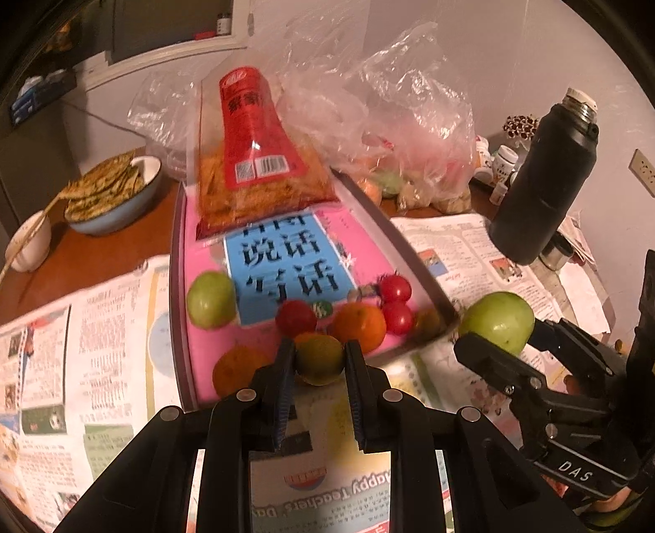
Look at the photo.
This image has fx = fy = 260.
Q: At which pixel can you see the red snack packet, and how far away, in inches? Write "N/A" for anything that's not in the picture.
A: column 257, row 162, 10.0 inches
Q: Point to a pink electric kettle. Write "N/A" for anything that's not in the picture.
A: N/A
